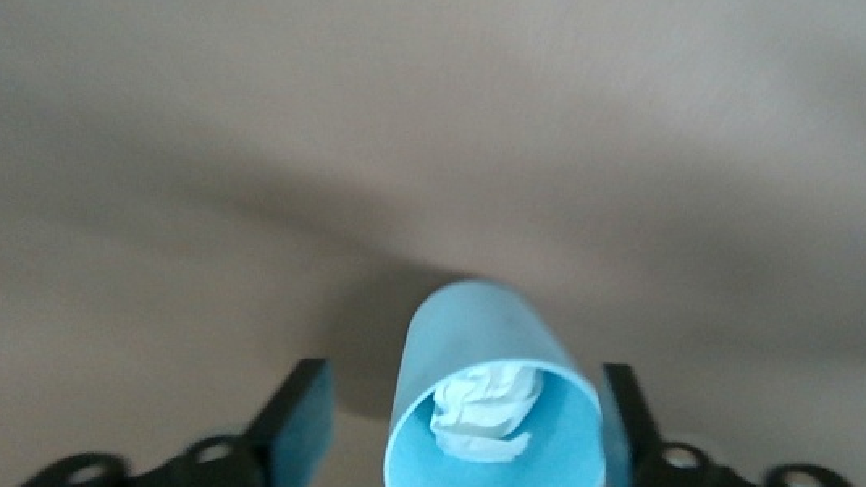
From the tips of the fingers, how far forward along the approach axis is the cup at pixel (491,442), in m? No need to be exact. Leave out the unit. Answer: 0.06
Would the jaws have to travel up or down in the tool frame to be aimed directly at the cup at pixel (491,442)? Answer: down
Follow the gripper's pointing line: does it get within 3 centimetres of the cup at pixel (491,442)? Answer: no
